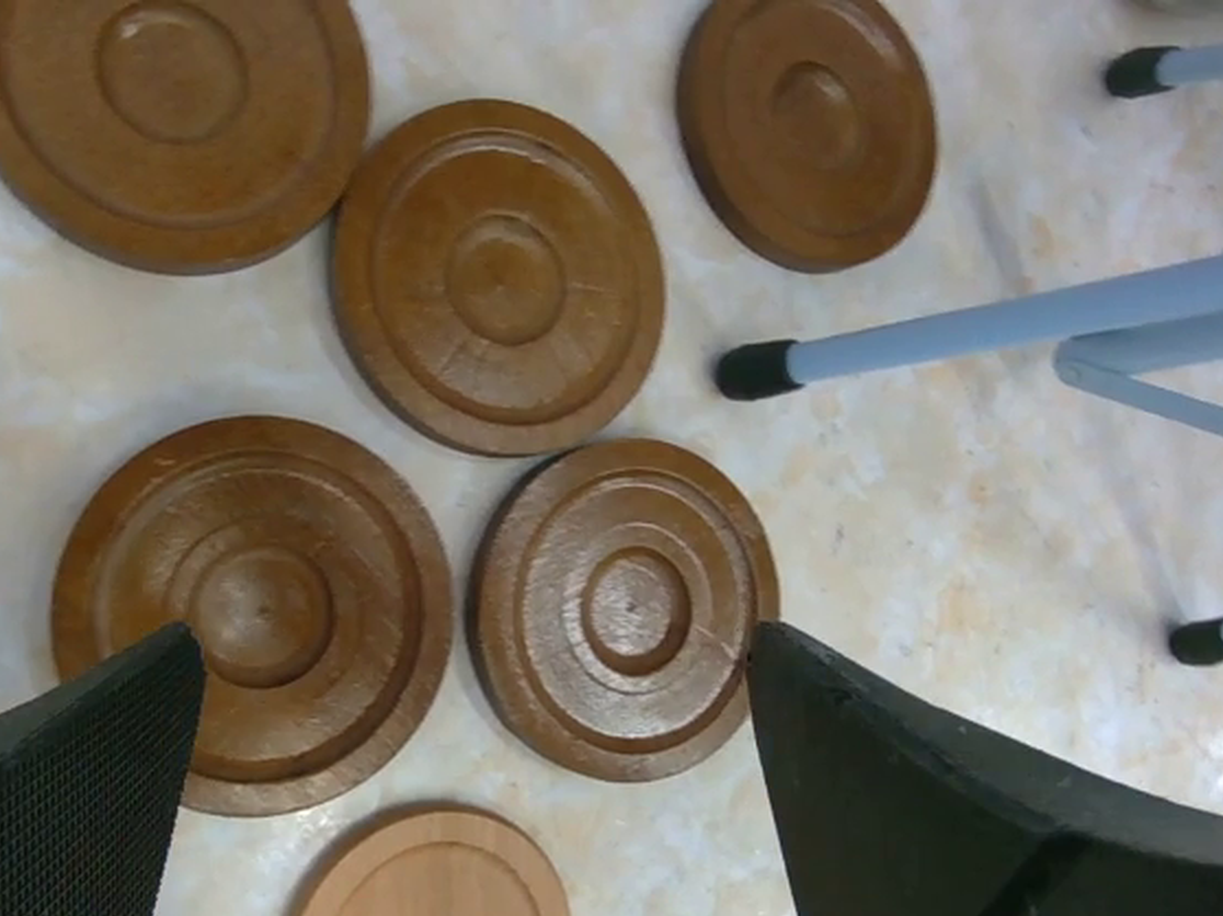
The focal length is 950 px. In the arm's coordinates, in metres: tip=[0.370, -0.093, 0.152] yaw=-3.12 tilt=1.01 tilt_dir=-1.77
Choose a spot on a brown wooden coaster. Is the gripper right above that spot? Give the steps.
Brown wooden coaster: at (500, 272)
Where the gripper would land: (326, 636)
Offset right in the picture ≈ 0.051 m
Offset up in the picture ≈ 0.111 m
Picture right, in the arm's axes = (cos(yaw), sin(yaw)) = (cos(-3.12), sin(-3.12)) = (-1.000, -0.022)
Picture up, in the arm's axes = (-sin(yaw), cos(yaw)) = (0.022, -1.000)
Move = offset right × picture right + offset up × picture up = 0.051 × (-1.000, -0.022) + 0.111 × (0.022, -1.000) = (-0.049, -0.112) m
New position = tip + move = (0.370, -0.093) + (-0.049, -0.112) = (0.321, -0.205) m
Distance to move = √((-0.049)² + (-0.112)²) = 0.122 m
Lined up (within 0.02 m)? 0.122 ≥ 0.02, so no
